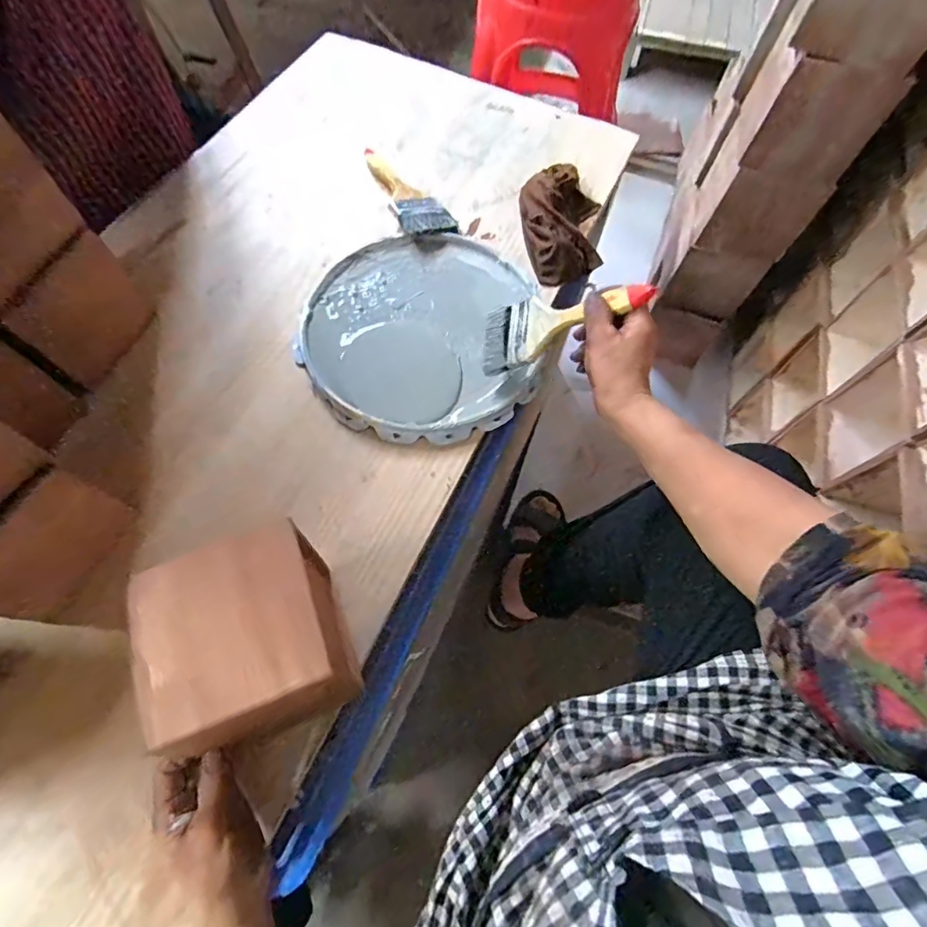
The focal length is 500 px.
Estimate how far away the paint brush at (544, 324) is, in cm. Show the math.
Edges: (483, 349), (656, 287)
True span across the line of sight ≈ 18.4 cm
Span in pixels = √((656 − 483)² + (349 − 287)²) = 184 px
Distance from the camera = focal length × true span / span in pixels = 500 × 18.4 / 184 = 50.0 cm
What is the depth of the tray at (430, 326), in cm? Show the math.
Edges: (295, 360), (543, 360)
True span across the line of sight ≈ 30.4 cm
Span in pixels = 543 − 295 = 248 px
Distance from the camera = focal length × true span / span in pixels = 500 × 30.4 / 248 = 61.3 cm
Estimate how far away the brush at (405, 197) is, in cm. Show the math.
Edges: (364, 157), (458, 231)
True span across the line of sight ≈ 16.6 cm
Span in pixels = √((458 − 364)² + (231 − 157)²) = 120 px
Distance from the camera = focal length × true span / span in pixels = 500 × 16.6 / 120 = 69.2 cm
